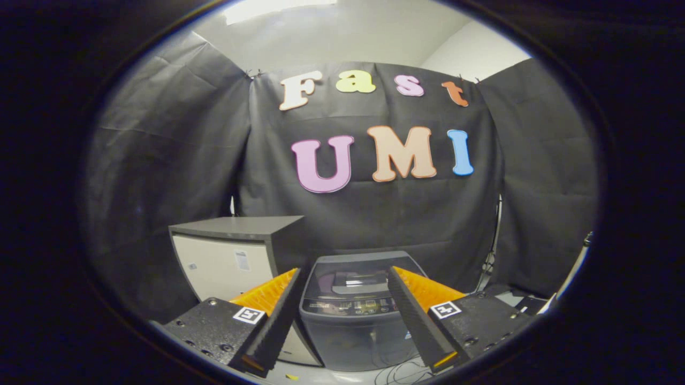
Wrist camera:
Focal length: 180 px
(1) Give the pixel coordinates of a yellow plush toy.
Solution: not in view
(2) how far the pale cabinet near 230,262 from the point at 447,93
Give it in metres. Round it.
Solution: about 1.42 metres
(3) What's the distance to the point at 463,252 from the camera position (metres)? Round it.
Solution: about 0.83 metres
